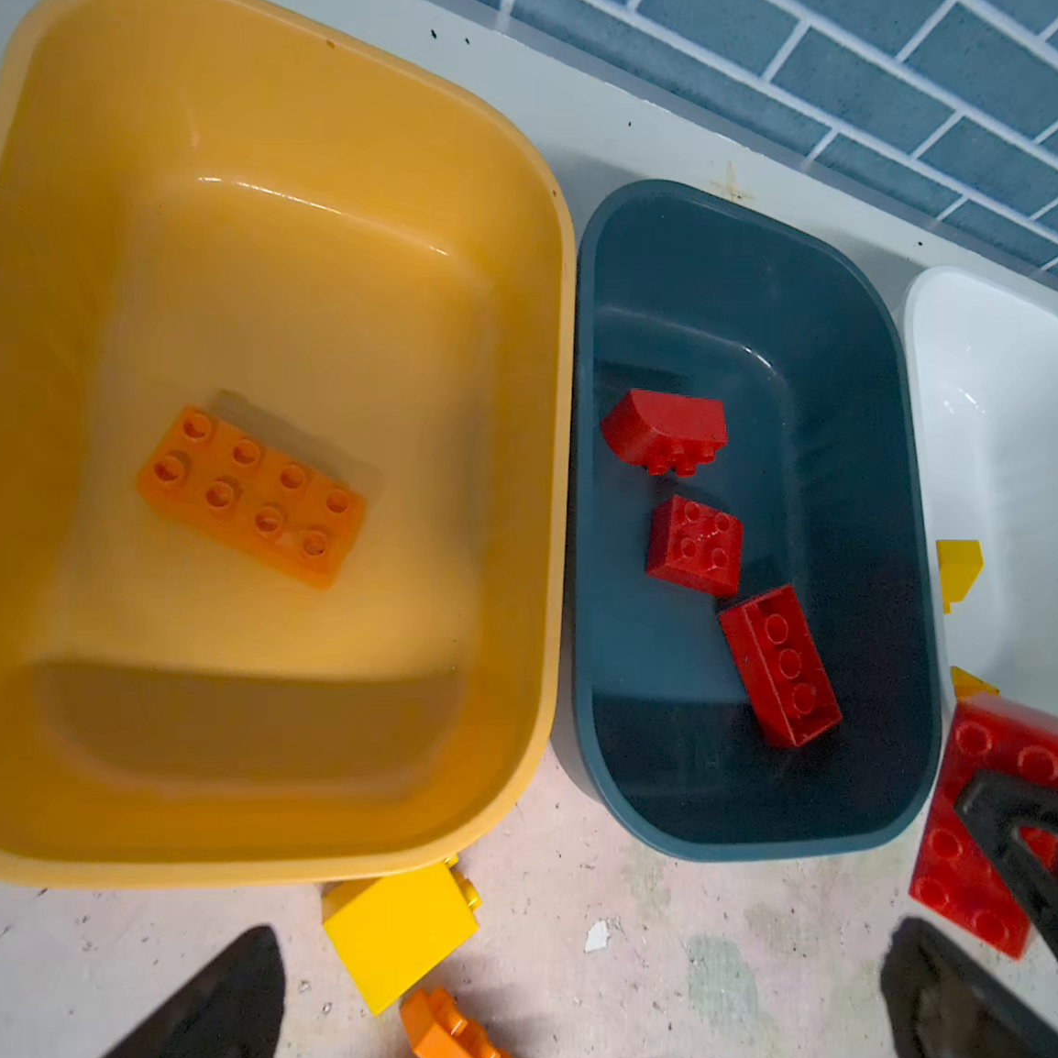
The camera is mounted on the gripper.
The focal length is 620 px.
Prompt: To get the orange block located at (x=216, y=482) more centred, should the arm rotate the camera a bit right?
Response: No.

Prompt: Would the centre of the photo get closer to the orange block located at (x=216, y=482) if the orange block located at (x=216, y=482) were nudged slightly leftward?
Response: No.

